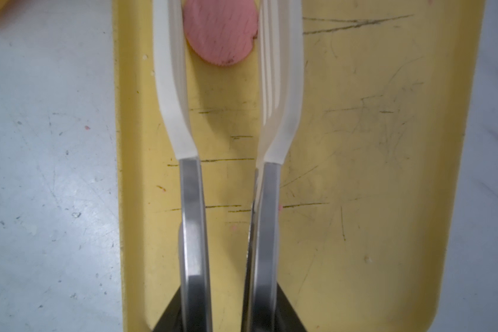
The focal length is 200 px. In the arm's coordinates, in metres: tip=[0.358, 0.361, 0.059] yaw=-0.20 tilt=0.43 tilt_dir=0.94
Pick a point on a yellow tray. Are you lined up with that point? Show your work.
Yellow tray: pixel (370, 169)
Where the gripper would land: (219, 255)
Offset right in the image ≈ 0.105 m
Offset up in the image ≈ 0.054 m
Image right, in the arm's axes = (cos(yaw), sin(yaw)) = (cos(-0.20), sin(-0.20)) = (0.980, -0.199)
Image up, in the arm's axes = (-sin(yaw), cos(yaw)) = (0.199, 0.980)
Move = offset right * image right + offset up * image up = 0.105 * (0.980, -0.199) + 0.054 * (0.199, 0.980) = (0.114, 0.032) m
New position = tip + move = (0.358, 0.361) + (0.114, 0.032) = (0.472, 0.393) m
Length of the move = sqrt(0.114^2 + 0.032^2) = 0.118 m
Lined up (within 0.02 m)? 0.118 >= 0.02, so no
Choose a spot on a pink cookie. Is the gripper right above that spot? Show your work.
Pink cookie: pixel (220, 22)
Where the gripper would land: (219, 255)
Offset right in the image ≈ -0.002 m
Offset up in the image ≈ 0.128 m
Image right, in the arm's axes = (cos(yaw), sin(yaw)) = (cos(-0.20), sin(-0.20)) = (0.980, -0.199)
Image up, in the arm's axes = (-sin(yaw), cos(yaw)) = (0.199, 0.980)
Move = offset right * image right + offset up * image up = -0.002 * (0.980, -0.199) + 0.128 * (0.199, 0.980) = (0.024, 0.126) m
New position = tip + move = (0.358, 0.361) + (0.024, 0.126) = (0.382, 0.487) m
Length of the move = sqrt(0.024^2 + 0.126^2) = 0.128 m
Lined up (within 0.02 m)? 0.128 >= 0.02, so no
